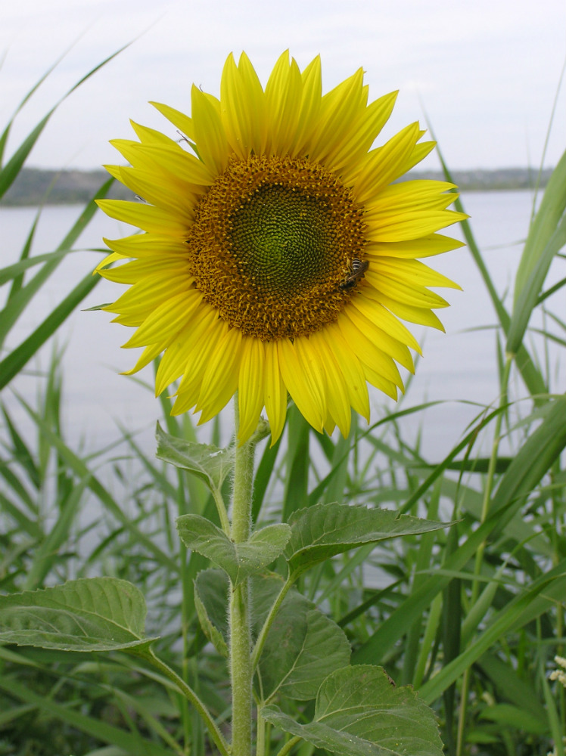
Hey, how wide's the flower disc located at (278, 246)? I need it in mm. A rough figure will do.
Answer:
Looks like 196 millimetres.
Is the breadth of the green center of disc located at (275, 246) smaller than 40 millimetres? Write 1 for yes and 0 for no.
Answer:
0
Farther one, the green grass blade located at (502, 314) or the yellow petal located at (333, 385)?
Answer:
The more distant is the green grass blade.
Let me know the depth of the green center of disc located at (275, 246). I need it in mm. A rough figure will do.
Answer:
The depth is 585 millimetres.
